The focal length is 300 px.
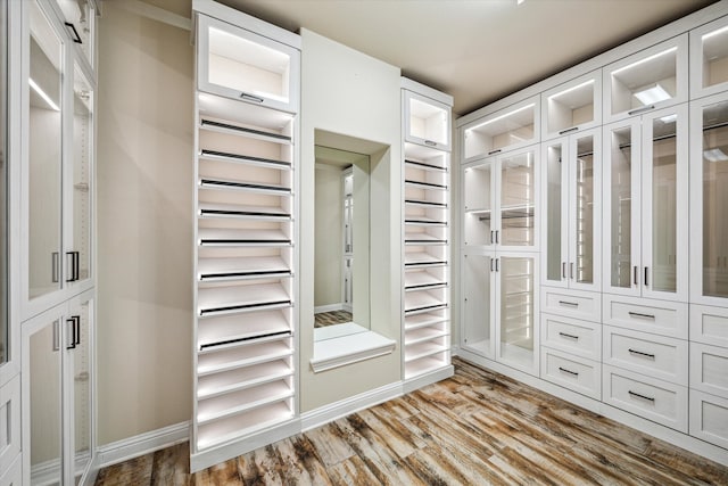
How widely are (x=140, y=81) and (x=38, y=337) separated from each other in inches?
67.5

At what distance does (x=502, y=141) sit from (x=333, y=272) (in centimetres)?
242

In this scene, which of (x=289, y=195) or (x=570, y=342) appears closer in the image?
(x=289, y=195)

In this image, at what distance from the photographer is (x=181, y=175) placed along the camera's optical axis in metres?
2.16

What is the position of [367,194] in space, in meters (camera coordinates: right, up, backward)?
(0.04, 0.49, -3.04)

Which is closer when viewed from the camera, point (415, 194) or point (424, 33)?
point (424, 33)

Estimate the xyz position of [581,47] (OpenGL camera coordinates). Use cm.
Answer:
(182, 163, -251)

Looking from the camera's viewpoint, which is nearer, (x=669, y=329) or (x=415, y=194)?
(x=669, y=329)

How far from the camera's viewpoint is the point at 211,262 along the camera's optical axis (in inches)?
81.8

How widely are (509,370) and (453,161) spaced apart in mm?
2502

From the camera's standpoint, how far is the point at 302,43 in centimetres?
226

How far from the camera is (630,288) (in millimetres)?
2361

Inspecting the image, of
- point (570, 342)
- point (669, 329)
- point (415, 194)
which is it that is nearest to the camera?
point (669, 329)

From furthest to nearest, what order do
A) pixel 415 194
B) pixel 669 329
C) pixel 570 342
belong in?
pixel 415 194 → pixel 570 342 → pixel 669 329

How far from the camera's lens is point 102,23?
1.95 metres

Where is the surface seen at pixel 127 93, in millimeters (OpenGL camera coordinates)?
(-1569, 991, -2002)

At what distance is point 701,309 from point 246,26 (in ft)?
11.8

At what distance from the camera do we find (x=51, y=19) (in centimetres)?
127

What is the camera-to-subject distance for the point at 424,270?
3.30 metres

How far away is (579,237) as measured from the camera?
2672 millimetres

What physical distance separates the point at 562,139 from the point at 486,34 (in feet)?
3.83

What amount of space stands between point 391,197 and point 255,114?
1.31 metres

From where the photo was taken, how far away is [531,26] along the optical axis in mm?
2275
